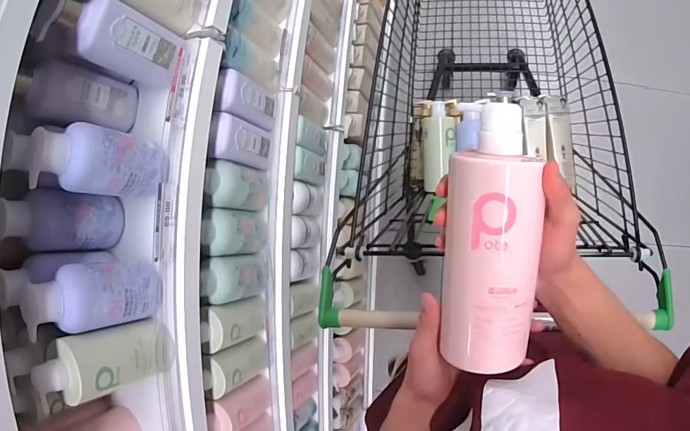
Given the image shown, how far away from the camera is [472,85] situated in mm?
1045

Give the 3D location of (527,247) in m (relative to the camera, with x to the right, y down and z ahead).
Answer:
(0.140, 0.024, 0.312)

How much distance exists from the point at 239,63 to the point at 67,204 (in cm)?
37.3

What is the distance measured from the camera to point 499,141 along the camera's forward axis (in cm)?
31.2

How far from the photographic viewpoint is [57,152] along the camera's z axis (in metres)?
0.400

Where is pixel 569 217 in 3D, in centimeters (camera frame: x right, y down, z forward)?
(17.4, -0.1, 30.5)

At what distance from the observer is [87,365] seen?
1.342ft

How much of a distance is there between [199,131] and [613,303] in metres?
0.542

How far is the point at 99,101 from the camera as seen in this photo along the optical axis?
51.3cm

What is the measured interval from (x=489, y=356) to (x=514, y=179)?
0.147m

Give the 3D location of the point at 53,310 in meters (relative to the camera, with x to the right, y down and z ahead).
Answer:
(-0.333, 0.096, 0.396)

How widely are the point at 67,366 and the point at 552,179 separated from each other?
51.9 cm

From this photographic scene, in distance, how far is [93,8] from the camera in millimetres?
399

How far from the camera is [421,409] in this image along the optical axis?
0.387 metres

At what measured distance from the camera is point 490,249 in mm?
304

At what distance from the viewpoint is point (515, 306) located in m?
0.311

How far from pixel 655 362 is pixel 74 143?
0.652 m
